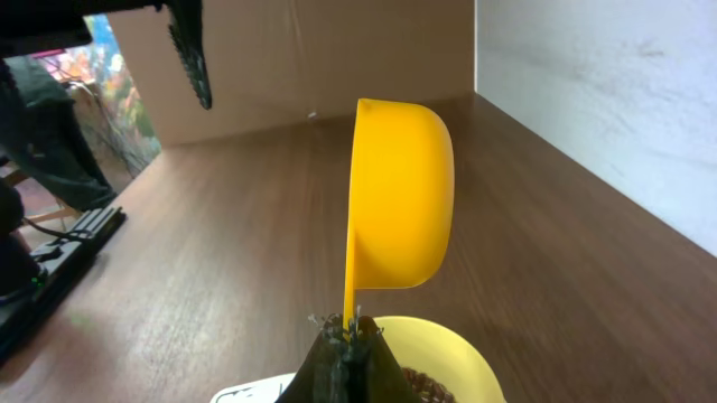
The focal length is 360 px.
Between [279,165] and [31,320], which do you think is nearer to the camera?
[31,320]

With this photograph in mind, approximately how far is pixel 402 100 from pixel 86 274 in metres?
0.735

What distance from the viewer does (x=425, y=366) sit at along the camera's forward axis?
0.815 ft

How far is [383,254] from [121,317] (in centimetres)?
42.9

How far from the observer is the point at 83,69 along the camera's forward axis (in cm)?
214.4

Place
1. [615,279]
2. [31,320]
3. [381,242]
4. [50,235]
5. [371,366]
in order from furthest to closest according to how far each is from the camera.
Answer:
[50,235], [31,320], [615,279], [381,242], [371,366]

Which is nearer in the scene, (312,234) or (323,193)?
(312,234)

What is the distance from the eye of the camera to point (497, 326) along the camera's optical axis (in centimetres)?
32.9

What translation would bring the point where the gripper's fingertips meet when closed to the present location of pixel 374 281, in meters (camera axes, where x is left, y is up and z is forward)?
(-0.006, 0.012, 0.010)

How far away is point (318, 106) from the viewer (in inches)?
35.65

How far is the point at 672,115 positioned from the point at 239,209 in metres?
0.572

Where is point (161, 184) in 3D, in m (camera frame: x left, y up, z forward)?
(0.383, 0.033, 0.718)

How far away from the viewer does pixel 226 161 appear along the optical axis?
2.534ft

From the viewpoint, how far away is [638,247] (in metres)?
0.387

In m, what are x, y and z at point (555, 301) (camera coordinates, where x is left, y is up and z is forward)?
(-0.189, -0.096, 0.342)

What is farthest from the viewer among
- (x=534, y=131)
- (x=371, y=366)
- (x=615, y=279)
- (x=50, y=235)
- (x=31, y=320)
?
(x=534, y=131)

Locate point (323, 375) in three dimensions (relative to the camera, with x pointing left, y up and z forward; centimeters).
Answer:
(0.6, -3.1, 6.3)

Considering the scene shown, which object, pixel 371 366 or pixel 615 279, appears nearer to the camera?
pixel 371 366

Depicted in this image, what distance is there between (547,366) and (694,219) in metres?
0.247

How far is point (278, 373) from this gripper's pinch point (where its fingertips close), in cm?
26.2

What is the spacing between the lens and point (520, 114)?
715 mm

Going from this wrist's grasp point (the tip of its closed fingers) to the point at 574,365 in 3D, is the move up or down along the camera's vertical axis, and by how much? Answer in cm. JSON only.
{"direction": "down", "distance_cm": 9.7}

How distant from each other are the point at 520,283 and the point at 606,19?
0.358 meters

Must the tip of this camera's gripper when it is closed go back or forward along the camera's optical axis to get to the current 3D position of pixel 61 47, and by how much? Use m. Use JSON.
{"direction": "forward", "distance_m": 0.138}

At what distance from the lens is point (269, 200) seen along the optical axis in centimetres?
59.3

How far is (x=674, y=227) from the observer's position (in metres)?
0.402

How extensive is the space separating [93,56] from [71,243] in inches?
85.42
